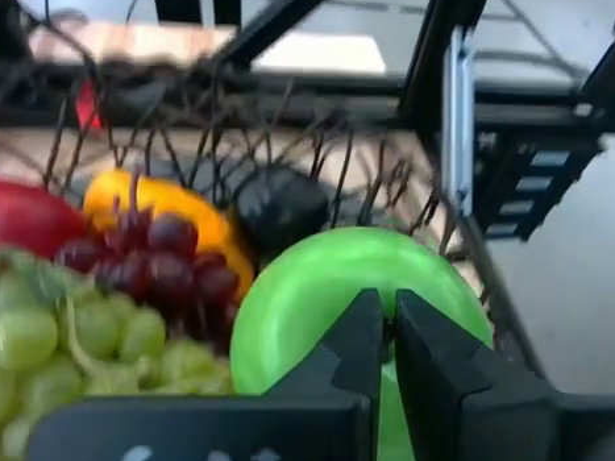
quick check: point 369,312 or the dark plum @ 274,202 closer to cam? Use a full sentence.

Of the two, point 369,312 and the dark plum @ 274,202, the one nearest the camera is point 369,312.

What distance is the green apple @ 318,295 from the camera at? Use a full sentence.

From where the picture was taken, the green apple @ 318,295 is about 0.109 meters away.

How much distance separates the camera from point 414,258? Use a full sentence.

Measured from the camera, point 414,258 is 0.111 meters away.

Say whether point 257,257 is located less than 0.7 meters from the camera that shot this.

Yes.

